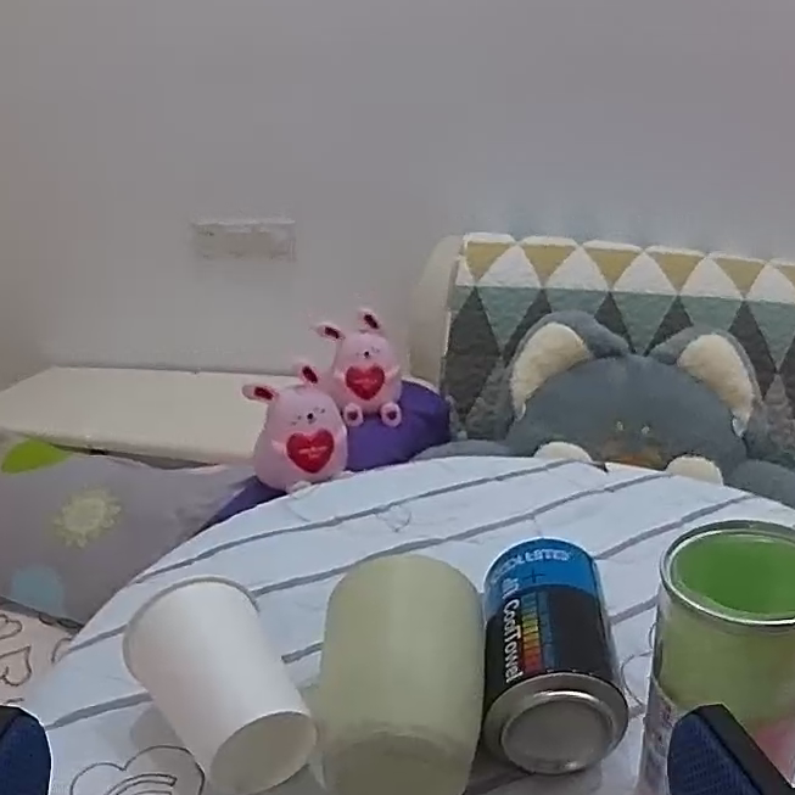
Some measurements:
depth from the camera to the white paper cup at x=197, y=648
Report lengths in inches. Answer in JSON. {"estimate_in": 12.7}
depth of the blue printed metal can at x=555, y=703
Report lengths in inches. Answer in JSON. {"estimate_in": 11.7}
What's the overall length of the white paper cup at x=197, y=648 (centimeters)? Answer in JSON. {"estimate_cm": 10.3}
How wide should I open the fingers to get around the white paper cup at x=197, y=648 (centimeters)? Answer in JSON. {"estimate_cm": 5.8}
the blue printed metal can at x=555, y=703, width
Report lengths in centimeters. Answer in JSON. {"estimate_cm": 5.7}
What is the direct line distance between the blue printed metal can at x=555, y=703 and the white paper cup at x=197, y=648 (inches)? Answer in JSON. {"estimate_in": 6.1}
